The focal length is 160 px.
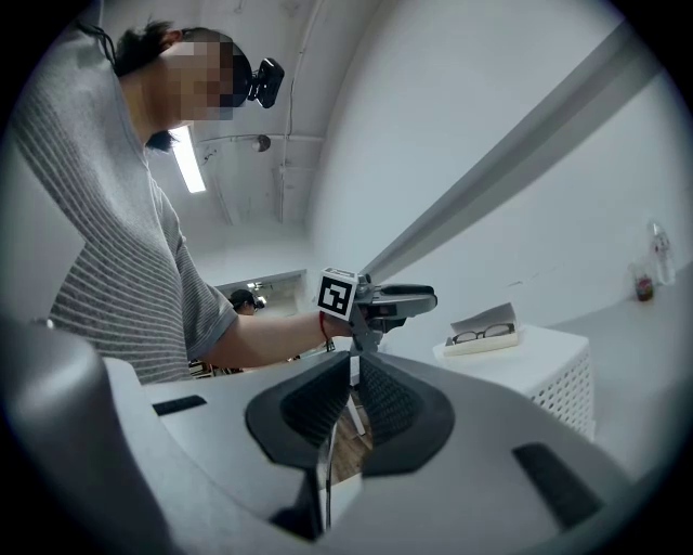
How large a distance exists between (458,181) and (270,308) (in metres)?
4.711

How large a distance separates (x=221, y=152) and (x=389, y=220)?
6.993ft

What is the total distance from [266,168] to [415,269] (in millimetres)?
2322

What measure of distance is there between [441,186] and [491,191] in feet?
0.770

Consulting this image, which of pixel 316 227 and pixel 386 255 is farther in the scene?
pixel 316 227

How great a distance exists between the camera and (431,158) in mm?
633

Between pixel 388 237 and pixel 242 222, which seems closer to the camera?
pixel 388 237

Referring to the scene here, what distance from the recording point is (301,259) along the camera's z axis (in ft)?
10.399

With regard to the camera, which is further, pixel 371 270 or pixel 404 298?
pixel 371 270

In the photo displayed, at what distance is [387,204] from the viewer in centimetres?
101.9

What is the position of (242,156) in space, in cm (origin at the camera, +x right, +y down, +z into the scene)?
(-133.7, -149.0, 157.8)

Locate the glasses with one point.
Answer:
(484, 333)

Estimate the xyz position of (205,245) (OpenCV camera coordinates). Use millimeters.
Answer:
(-2643, -537, 2431)

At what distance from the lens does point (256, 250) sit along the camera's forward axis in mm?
2840

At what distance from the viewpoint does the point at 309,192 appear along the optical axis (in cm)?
253.1

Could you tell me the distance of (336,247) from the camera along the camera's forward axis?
6.776 ft

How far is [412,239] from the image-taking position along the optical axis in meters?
1.050

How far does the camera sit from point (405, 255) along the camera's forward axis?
3.741 ft
